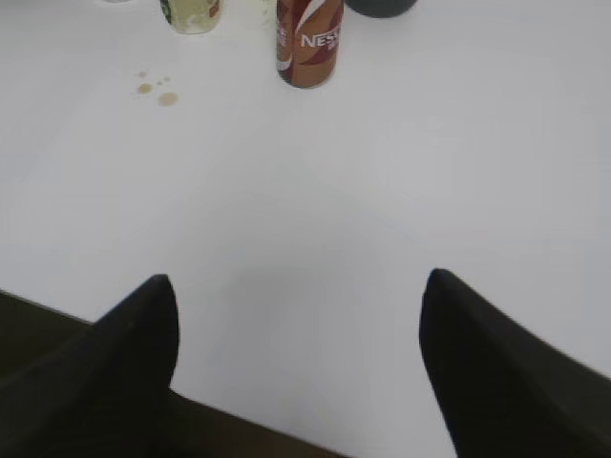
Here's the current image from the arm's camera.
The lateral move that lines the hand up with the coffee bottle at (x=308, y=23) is 0.4 in to the right.
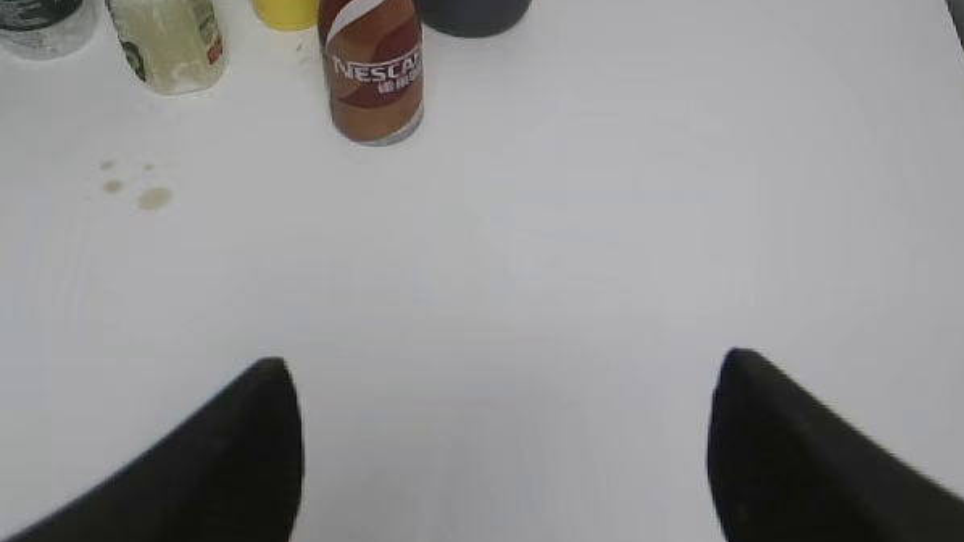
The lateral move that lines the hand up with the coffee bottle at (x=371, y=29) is 2.6 in to the left.
